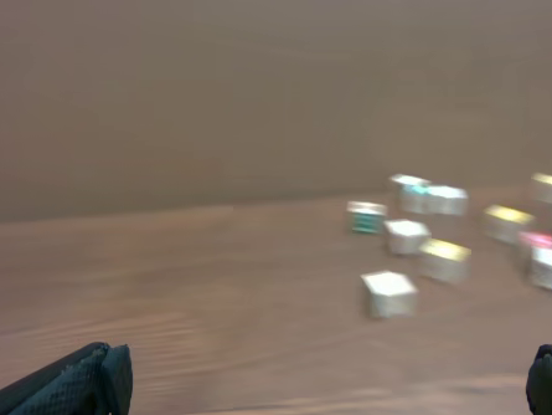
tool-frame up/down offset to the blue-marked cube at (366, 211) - Down: 14 cm.
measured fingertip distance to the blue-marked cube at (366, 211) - 42 cm.
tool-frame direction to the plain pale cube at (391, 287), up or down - Down.
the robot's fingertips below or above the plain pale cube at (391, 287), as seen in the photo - Below.
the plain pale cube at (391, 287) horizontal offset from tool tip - Right: 7 cm.
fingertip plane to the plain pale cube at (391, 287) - 24 cm.
